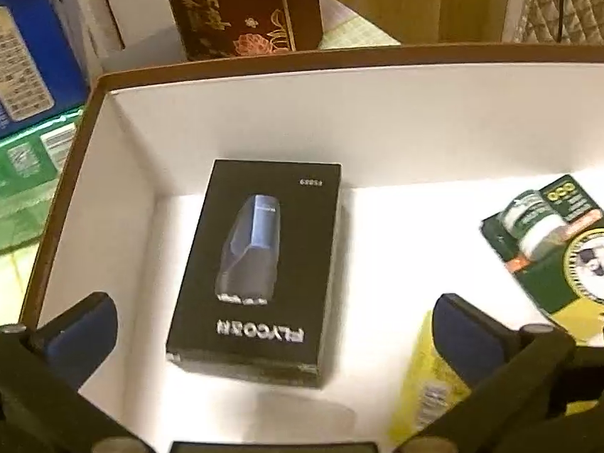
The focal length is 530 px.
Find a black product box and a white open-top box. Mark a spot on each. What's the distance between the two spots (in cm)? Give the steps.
Black product box: pixel (252, 304), depth ≈ 26.1 cm
White open-top box: pixel (434, 134), depth ≈ 30.9 cm
Offset across the image ≈ 13.9 cm
Depth offset = 30.9 − 26.1 = 4.8 cm
Distance = √(offset across the image² + depth offset²) = √(13.9² + 4.8²) = 14.7 cm
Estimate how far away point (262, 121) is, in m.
0.306
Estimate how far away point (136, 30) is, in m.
1.269
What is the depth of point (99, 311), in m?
0.124
